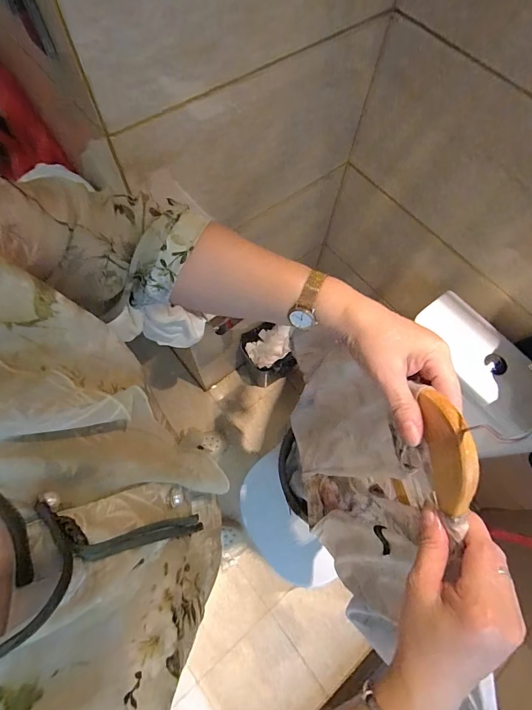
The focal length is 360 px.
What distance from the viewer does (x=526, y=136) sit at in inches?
23.37

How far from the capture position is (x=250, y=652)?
114.0 centimetres

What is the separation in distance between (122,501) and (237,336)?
1.15 m

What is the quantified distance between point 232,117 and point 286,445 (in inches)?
27.05

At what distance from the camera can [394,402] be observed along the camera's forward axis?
289 mm

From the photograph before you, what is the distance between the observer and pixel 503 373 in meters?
0.73

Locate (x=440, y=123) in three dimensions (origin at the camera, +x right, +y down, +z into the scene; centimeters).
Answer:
(33.8, -44.7, 69.0)

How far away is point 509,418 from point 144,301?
0.71 meters

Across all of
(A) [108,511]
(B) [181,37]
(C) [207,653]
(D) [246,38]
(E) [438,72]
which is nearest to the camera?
(A) [108,511]

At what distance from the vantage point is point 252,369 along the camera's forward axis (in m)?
1.53

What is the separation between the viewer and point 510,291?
2.460ft

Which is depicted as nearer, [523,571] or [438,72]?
[438,72]

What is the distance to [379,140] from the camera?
0.80 m

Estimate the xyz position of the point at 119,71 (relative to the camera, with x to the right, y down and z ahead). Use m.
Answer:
(-0.169, -0.328, 0.412)

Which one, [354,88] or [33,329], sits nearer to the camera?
[33,329]

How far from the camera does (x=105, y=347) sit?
0.853 ft

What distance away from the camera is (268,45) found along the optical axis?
0.52 metres

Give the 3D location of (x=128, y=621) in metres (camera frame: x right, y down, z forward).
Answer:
(-0.077, 0.149, 0.200)

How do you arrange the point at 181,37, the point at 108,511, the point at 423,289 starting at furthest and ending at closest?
the point at 423,289
the point at 181,37
the point at 108,511

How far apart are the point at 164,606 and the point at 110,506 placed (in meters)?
0.07

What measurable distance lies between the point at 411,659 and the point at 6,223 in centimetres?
40.3

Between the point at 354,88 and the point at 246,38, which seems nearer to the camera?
the point at 246,38

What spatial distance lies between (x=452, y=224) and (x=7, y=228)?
0.83 m
